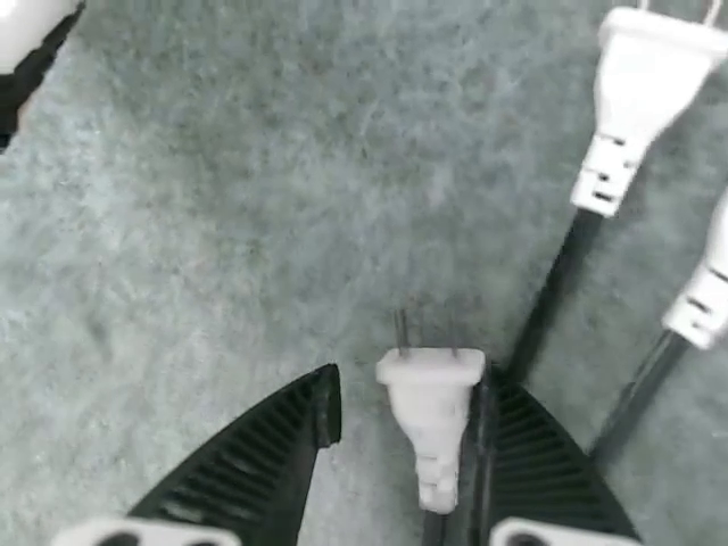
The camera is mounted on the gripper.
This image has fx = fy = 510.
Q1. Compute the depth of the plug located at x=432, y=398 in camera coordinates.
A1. 12.9 centimetres

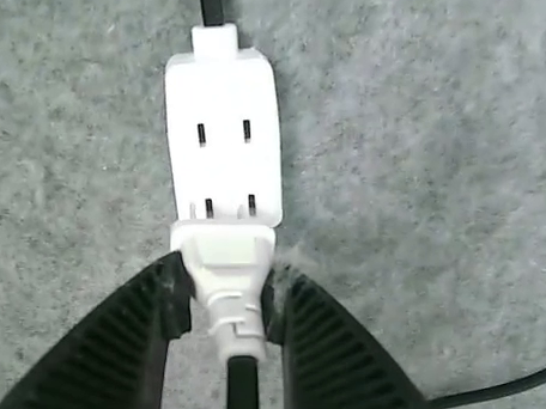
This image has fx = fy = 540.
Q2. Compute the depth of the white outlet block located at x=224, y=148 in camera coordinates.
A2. 14.6 centimetres

